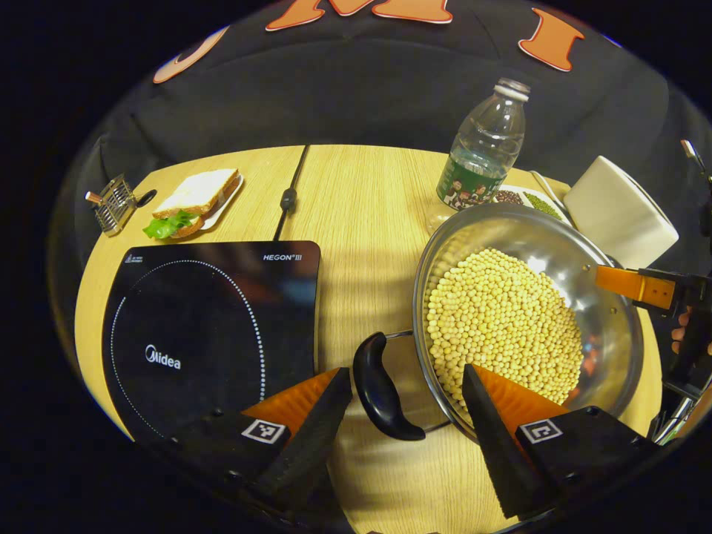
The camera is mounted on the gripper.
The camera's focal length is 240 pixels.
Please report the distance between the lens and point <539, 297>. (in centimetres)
Around 20.6 centimetres.
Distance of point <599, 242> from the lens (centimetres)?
Around 23.2 centimetres.
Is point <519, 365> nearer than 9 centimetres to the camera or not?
No.
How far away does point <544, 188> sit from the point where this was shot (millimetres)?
Around 365 millimetres.
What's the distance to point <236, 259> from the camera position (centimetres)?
Around 20.1 centimetres.
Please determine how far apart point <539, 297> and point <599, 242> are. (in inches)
Around 8.4 inches.
